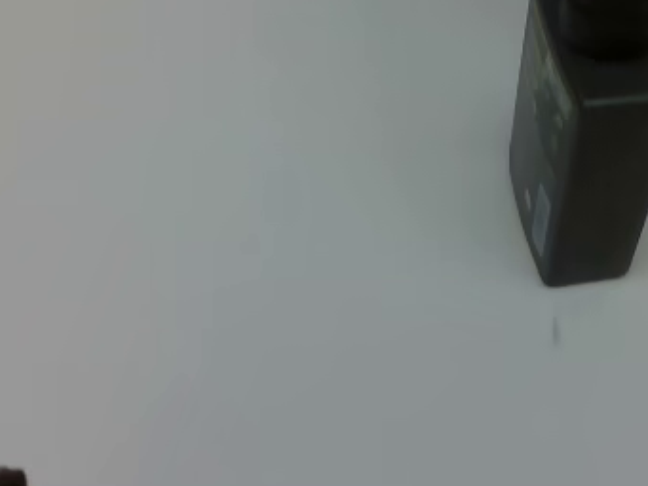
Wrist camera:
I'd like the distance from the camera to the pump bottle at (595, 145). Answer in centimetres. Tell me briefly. I'd estimate 34.4 cm.
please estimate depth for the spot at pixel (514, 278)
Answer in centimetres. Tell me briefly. About 41.5 cm.
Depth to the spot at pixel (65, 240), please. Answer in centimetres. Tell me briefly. Looks like 43.0 cm.
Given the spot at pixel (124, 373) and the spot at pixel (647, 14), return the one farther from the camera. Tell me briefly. The spot at pixel (124, 373) is further.
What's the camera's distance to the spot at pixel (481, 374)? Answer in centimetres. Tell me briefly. About 39.3 cm from the camera.
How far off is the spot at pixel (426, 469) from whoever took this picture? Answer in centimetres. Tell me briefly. Roughly 37.4 cm.
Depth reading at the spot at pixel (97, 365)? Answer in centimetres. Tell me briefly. The depth is 40.0 cm.
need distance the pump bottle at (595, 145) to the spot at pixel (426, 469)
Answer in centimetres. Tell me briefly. Roughly 11.8 cm in a straight line.
